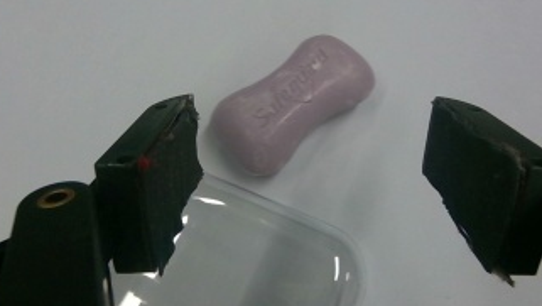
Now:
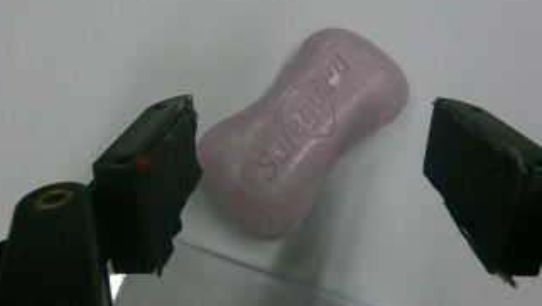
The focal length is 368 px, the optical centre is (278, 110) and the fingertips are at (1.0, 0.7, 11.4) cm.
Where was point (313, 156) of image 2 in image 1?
[297, 115]
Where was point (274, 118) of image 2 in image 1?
[270, 88]
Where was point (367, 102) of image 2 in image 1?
[339, 83]
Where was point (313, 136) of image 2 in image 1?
[297, 101]
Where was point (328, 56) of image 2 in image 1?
[314, 51]
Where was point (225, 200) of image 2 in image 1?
[228, 140]
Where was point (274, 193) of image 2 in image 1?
[265, 137]
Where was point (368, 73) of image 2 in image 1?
[342, 63]
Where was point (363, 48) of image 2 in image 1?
[341, 47]
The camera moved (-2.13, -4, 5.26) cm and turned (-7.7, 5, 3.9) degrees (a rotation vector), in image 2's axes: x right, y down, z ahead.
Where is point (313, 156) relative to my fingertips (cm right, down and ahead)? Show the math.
Match in image 1: (297, 115)
Lens distortion: small
Without the rotation = (297, 115) rotated by (7.7, -5, -3.9) degrees = (263, 65)
Disparity in y = 65 − 156 = -91 px
Pixels from centre = 65 − 110 = -45 px
Depth = (focal length × move down − pixels from centre × move ahead) / disparity = (368 × (-4) − (-45) × 5.26) / (-91) = (-1472 − (-236.7)) / (-91) = -1235.3 / (-91) = 13.6 cm
Right of the camera = (x − centre x) × depth / focal length = (313 − 278) × 13.6 / 368 = 1.3 cm
Down from the camera = (y − centre y) × depth / focal length = (156 − 110) × 13.6 / 368 = 1.7 cm
From the fingertips = (right, down, depth) − fingertips = (1.3, 1.7, 13.6) − (1.0, 0.7, 11.4) = (0.3, 1.0, 2.2) cm
Between the fingers? no
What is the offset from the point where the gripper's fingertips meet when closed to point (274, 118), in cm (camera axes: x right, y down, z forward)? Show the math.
Match in image 1: (270, 88)
Lens distortion: small
Without the rotation = (270, 88) rotated by (7.7, -5, -3.9) degrees = (234, 39)
Disparity in y = 39 − 118 = -79 px
Pixels from centre = 39 − 110 = -71 px
Depth = (focal length × move down − pixels from centre × move ahead) / disparity = (368 × (-4) − (-71) × 5.26) / (-79) = (-1472 − (-373.46)) / (-79) = -1098.54 / (-79) = 13.9 cm
Right of the camera = (x − centre x) × depth / focal length = (274 − 278) × 13.9 / 368 = -0.2 cm
Down from the camera = (y − centre y) × depth / focal length = (118 − 110) × 13.9 / 368 = 0.3 cm
From the fingertips = (right, down, depth) − fingertips = (-0.2, 0.3, 13.9) − (1.0, 0.7, 11.4) = (-1.2, -0.4, 2.5) cm
Between the fingers? no
